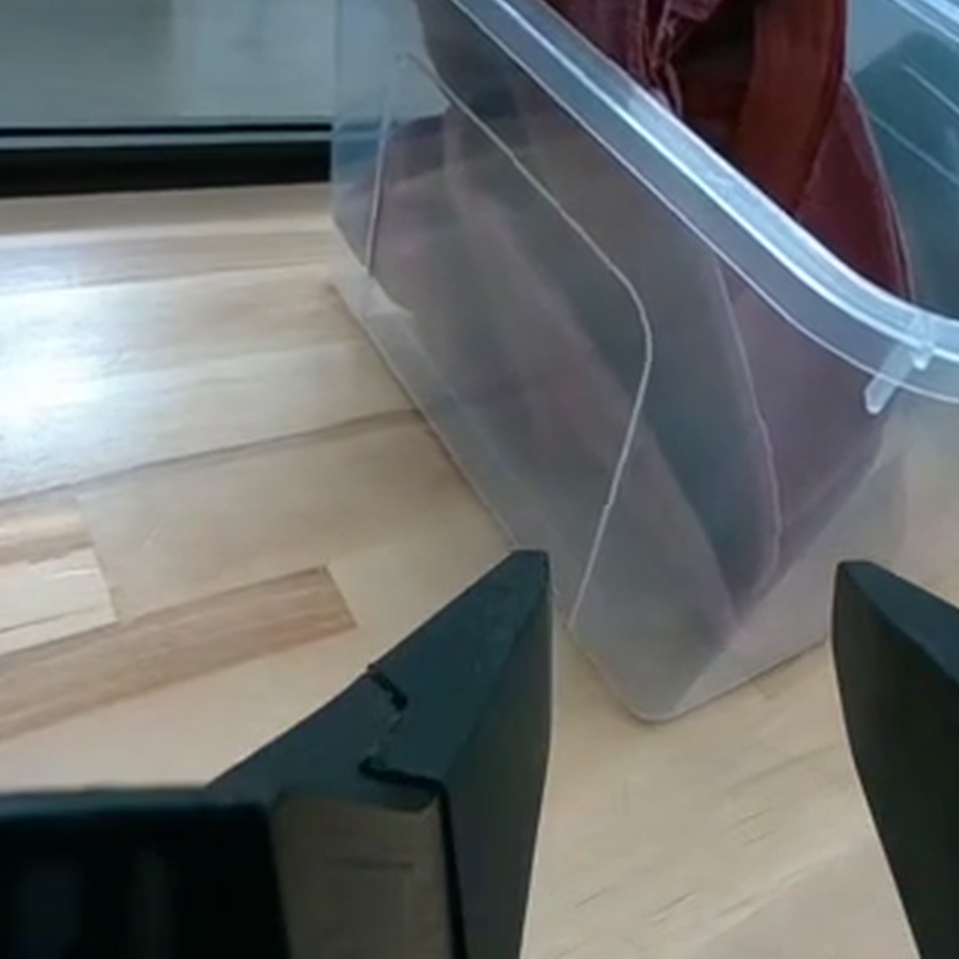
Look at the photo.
How far forward must the end effector still travel before its fingertips draw level with the bin @ <724, 422> (millimetres)? Just the number.
100
Which direction and how far sideways to align the fingertips with the bin @ <724, 422> (millimetres)?
right by 12
